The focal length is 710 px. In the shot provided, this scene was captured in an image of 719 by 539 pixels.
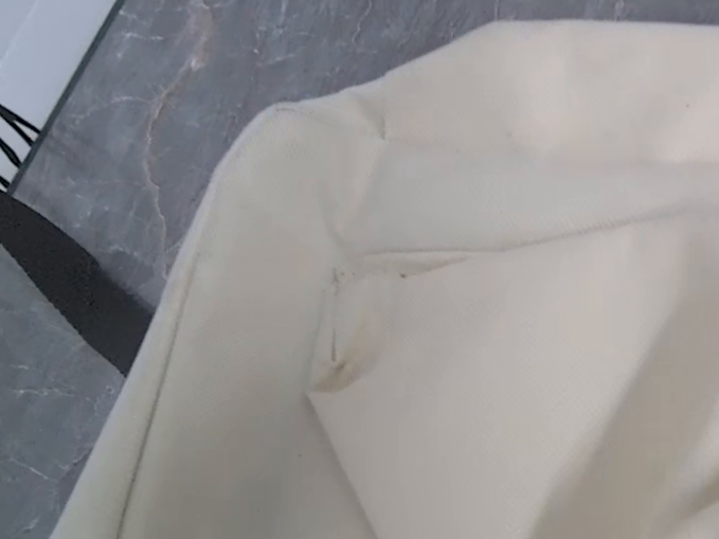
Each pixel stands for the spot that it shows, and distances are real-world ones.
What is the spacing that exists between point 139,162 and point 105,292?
0.176ft

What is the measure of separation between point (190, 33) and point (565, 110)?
0.210 meters

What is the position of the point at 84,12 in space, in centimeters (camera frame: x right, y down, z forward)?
(-12.1, -11.0, 43.4)

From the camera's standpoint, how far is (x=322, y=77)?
0.310 metres

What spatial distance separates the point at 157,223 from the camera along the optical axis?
337 mm

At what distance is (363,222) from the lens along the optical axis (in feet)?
0.727

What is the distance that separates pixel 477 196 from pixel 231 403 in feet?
0.288

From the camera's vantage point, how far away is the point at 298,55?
0.322 metres

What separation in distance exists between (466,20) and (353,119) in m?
0.074

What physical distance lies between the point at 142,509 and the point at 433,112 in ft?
0.428

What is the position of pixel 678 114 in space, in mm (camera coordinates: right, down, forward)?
(82, -39, 179)

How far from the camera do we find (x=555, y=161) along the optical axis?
19.3cm

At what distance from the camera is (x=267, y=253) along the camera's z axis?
226 mm

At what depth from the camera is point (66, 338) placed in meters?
0.349

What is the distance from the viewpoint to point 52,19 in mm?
430

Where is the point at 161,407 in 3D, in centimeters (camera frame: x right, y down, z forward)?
(-5.1, 3.7, 22.0)

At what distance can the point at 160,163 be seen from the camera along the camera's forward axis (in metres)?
0.348
